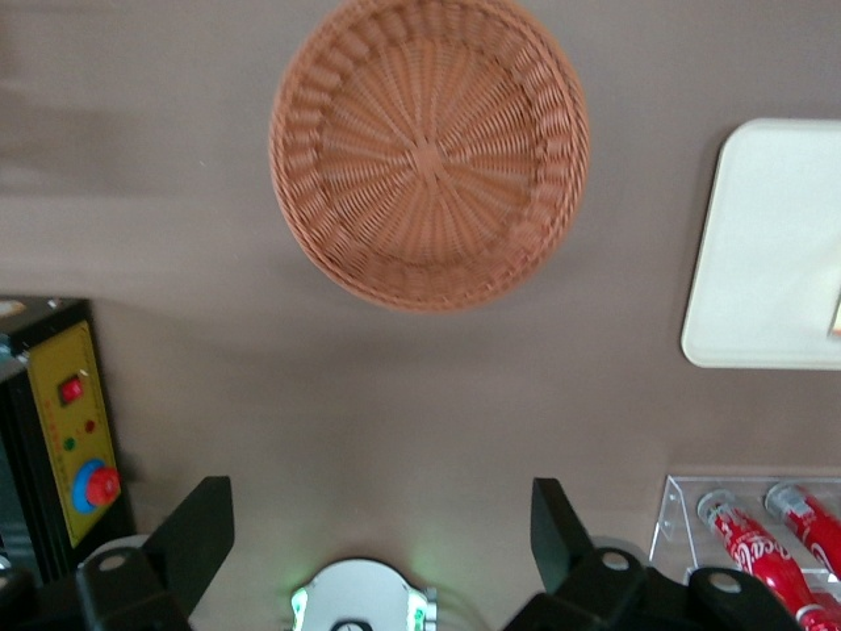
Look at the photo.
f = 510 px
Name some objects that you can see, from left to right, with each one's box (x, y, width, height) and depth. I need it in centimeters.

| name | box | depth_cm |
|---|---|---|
| black yellow control box | [0, 296, 134, 288] | 52.4 |
| round wicker basket | [269, 0, 320, 312] | 50.5 |
| clear plastic container | [649, 476, 192, 126] | 68.4 |
| white plastic tray | [682, 120, 159, 249] | 56.5 |
| red Coca-Cola bottle | [698, 490, 143, 141] | 55.4 |
| red Coca-Cola bottle | [765, 482, 76, 95] | 57.2 |

